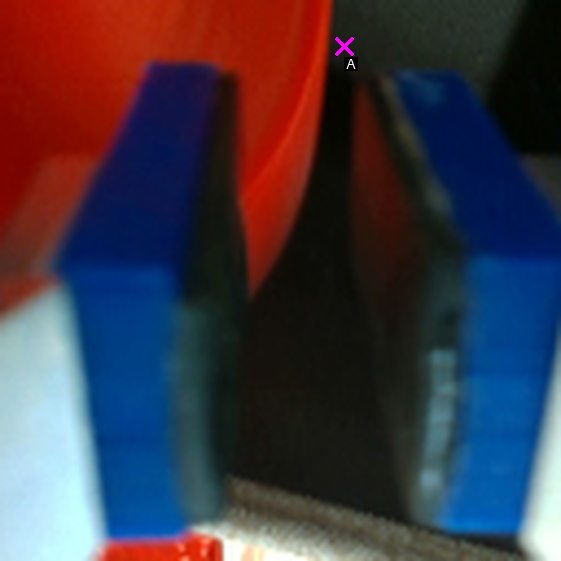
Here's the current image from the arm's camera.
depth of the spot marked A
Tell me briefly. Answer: The z-distance from the camera to the spot marked A is 264mm.
